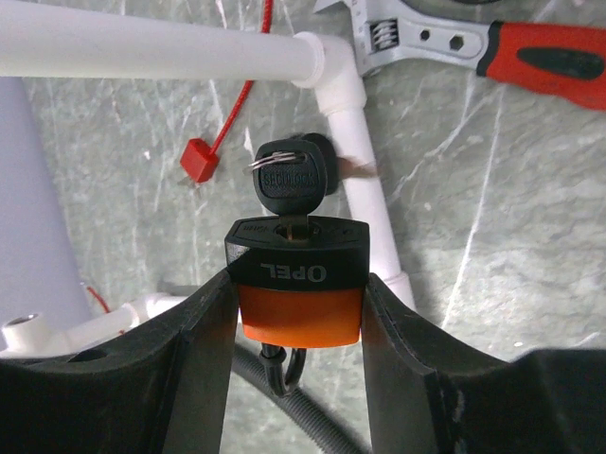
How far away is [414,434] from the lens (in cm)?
6.4

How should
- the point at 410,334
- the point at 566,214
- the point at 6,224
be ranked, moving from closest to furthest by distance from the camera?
the point at 410,334 → the point at 566,214 → the point at 6,224

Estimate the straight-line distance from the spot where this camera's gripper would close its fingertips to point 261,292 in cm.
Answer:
1.8

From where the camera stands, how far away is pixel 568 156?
22.0cm

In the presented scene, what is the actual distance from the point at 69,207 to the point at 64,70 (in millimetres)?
617

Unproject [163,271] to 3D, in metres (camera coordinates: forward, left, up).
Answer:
(0.539, 0.181, -0.058)

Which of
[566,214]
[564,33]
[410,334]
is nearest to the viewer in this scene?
[410,334]

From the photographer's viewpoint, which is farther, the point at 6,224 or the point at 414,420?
the point at 6,224

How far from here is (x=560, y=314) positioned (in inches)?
9.58

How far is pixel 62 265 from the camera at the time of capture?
735 millimetres

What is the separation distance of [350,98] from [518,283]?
16.0cm

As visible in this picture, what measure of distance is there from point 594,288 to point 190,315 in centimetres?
23.3

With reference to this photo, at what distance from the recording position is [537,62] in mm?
205

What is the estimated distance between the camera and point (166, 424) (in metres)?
0.07

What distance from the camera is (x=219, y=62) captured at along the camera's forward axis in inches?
7.69

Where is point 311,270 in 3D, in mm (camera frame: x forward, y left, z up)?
(131, -3, -14)

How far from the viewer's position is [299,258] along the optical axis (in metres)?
0.13

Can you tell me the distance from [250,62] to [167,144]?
28.3cm

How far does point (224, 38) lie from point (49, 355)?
0.41 m

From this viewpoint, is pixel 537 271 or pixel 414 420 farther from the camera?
pixel 537 271

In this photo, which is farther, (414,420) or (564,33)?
(564,33)

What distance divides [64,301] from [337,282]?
753 mm

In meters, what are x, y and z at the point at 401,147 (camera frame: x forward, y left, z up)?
(0.282, -0.069, 0.055)

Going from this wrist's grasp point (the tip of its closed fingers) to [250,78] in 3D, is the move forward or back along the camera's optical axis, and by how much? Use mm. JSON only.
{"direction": "forward", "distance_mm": 67}

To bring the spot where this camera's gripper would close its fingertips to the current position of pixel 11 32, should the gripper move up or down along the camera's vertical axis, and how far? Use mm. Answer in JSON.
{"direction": "up", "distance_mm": 82}

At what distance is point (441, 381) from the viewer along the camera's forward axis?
1.92 inches

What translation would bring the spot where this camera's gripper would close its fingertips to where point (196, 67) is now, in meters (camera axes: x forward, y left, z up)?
(0.038, 0.047, 0.090)
